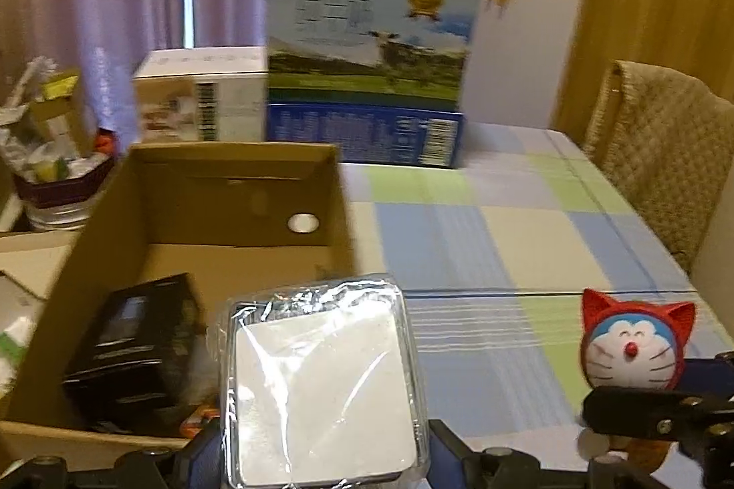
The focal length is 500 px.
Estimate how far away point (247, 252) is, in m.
0.541
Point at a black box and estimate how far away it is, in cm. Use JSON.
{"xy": [136, 353], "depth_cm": 32.8}
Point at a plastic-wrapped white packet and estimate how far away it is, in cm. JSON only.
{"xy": [323, 393], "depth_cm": 14.4}
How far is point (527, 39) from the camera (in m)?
0.924
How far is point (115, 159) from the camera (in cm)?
115.7
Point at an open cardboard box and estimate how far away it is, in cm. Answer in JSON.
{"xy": [210, 179], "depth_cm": 48.7}
